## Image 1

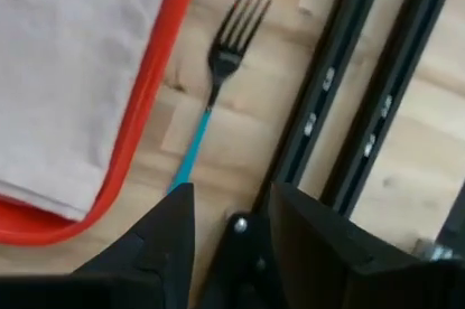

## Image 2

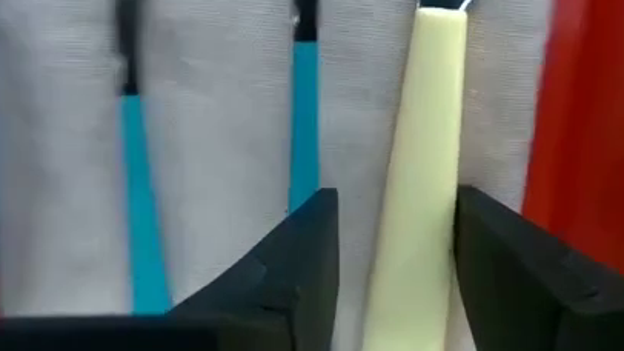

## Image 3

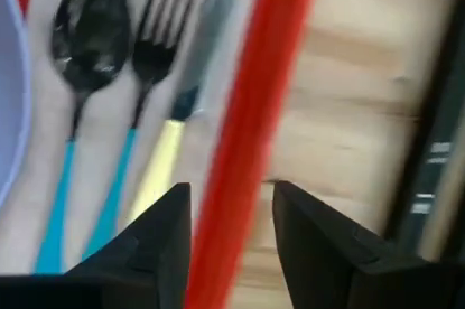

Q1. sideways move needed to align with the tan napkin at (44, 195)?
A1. Left 4.0 inches

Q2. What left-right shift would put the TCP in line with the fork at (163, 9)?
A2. Left 1.2 inches

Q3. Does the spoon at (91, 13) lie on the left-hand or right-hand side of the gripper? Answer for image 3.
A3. Left

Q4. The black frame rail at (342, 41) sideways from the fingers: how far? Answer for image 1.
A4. Right 3.7 inches

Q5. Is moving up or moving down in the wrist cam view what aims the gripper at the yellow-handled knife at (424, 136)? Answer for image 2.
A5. Up

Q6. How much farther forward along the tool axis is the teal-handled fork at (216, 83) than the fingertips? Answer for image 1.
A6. 6.7 inches

